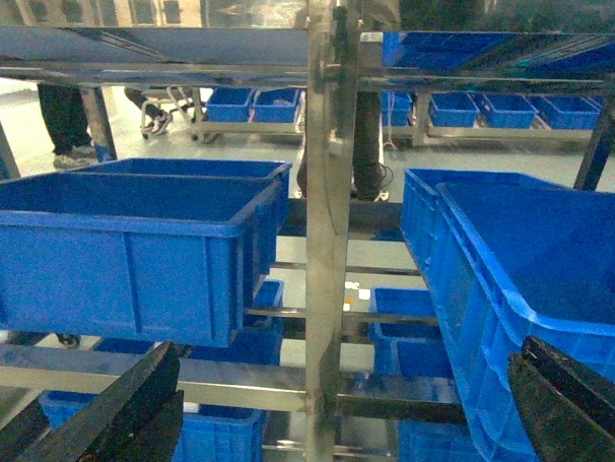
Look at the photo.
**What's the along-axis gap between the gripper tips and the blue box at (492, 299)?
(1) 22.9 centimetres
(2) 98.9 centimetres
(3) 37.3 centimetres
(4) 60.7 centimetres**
1

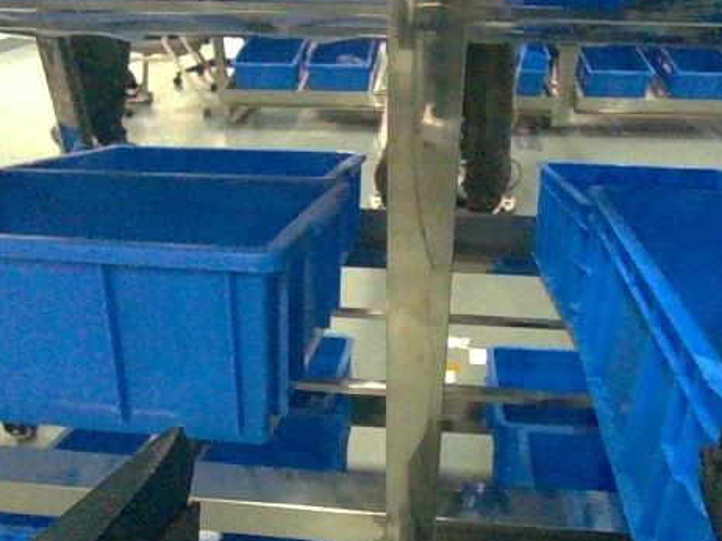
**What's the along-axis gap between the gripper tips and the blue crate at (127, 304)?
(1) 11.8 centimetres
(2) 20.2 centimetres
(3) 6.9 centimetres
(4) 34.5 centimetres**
4

